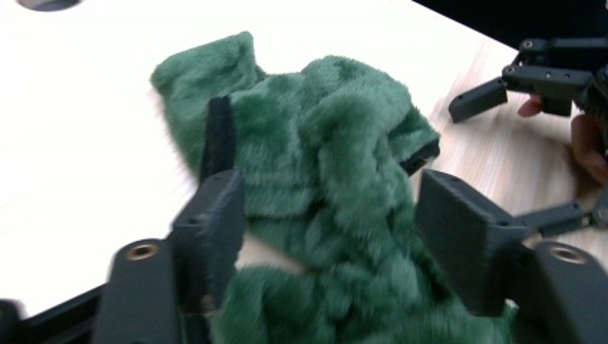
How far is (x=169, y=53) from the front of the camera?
0.247m

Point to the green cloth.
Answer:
[337, 144]

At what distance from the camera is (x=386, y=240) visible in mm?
143

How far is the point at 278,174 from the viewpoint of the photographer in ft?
0.503

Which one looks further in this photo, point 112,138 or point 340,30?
point 340,30

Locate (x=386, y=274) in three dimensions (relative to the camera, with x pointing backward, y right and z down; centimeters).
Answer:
(-14.0, 3.7, 4.6)

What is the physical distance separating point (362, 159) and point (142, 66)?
192 mm

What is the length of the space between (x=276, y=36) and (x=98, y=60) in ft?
0.468

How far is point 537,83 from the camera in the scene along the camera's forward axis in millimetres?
213

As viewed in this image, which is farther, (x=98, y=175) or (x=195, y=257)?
(x=98, y=175)

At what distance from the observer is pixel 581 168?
0.248 metres

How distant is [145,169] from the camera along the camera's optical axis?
0.620ft

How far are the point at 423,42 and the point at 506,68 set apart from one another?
0.102 meters

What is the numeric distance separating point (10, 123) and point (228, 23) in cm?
17.7

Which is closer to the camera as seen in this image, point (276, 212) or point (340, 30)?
point (276, 212)

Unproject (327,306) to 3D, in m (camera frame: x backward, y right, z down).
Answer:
(-0.141, 0.011, 0.061)

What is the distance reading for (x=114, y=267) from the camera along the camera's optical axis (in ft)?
0.197

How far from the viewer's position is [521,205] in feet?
0.718
